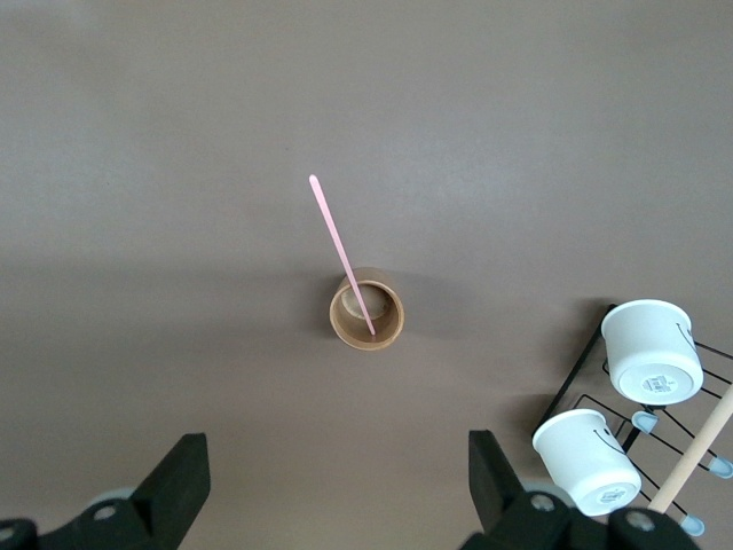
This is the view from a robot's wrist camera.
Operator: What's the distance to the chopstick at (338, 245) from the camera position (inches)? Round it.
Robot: 24 inches
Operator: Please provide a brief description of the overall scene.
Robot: The photograph looks down on a plain greyish surface, with a tan cup holding a slender pink stick near the centre. At the right, two white cups hang upside down on a black wire rack, beside a pale rod. Parts of a black gripper are visible along the bottom edge.
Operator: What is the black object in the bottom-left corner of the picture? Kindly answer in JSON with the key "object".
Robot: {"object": "part of the gripper"}
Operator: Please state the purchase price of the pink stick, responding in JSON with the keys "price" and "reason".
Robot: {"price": null, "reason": "The price cannot be determined from the photograph, as no price tag or similar information is visible."}
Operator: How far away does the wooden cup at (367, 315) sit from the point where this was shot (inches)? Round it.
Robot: 23 inches
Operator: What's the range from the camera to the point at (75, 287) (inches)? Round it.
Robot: 24 inches
